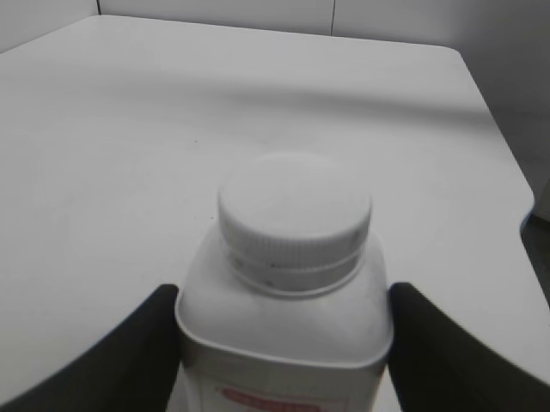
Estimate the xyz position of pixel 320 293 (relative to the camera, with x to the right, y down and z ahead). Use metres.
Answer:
(0.011, 0.025, 0.102)

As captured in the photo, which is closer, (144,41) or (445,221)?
(445,221)

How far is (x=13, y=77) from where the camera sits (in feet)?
1.530

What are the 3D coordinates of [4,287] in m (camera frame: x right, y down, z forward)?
(-0.145, 0.052, 0.229)

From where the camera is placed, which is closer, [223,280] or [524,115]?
[223,280]

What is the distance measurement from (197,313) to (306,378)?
0.031m

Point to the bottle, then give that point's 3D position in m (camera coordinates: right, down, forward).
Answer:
(284, 330), at (0.002, 0.033, 0.101)

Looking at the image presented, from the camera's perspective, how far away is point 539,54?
1.989 ft

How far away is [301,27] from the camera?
648 millimetres

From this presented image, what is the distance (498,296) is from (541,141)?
1.835 ft

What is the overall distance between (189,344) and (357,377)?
0.042 meters

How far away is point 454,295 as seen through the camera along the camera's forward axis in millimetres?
233

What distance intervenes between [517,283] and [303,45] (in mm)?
444

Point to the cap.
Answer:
(294, 217)

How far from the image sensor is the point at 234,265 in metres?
0.105

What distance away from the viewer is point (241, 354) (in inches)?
3.99

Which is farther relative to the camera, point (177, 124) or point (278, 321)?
point (177, 124)

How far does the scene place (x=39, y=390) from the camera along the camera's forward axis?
0.072m

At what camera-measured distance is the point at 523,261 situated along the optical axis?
0.257 metres
